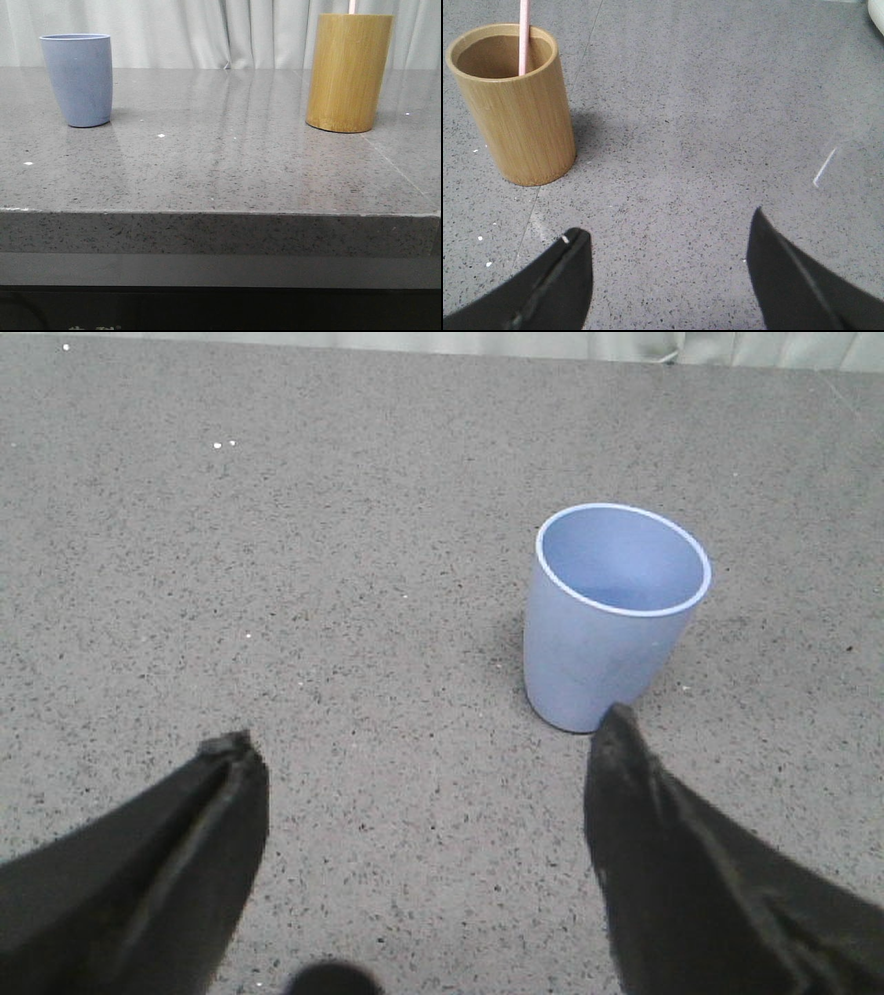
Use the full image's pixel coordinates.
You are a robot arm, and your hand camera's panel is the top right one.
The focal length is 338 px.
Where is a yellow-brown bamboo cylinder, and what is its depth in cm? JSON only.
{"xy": [514, 103], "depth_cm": 25.8}
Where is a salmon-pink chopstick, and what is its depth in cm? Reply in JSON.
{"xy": [524, 35], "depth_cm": 28.6}
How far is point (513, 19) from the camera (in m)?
0.55
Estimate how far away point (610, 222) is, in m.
0.32
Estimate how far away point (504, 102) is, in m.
0.26
